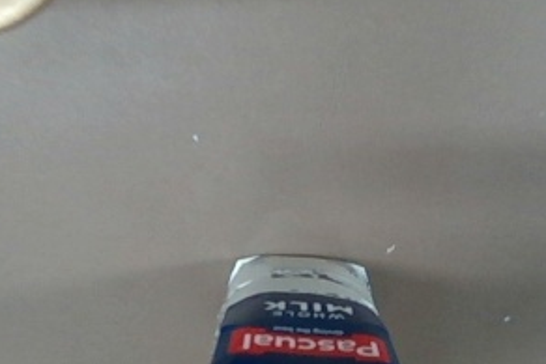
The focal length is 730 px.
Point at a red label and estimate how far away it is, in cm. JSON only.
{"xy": [251, 342], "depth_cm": 26.2}
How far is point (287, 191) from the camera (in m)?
0.421
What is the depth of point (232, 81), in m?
0.409
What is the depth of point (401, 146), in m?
0.416
